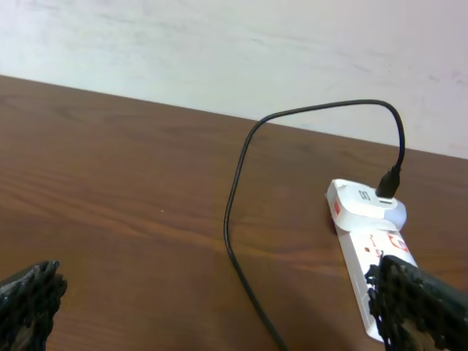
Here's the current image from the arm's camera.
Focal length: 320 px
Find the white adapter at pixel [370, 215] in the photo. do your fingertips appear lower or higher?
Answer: lower
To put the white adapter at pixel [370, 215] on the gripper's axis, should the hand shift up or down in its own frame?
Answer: down
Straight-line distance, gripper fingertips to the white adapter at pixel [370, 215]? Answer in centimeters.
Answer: approximately 27.6 cm
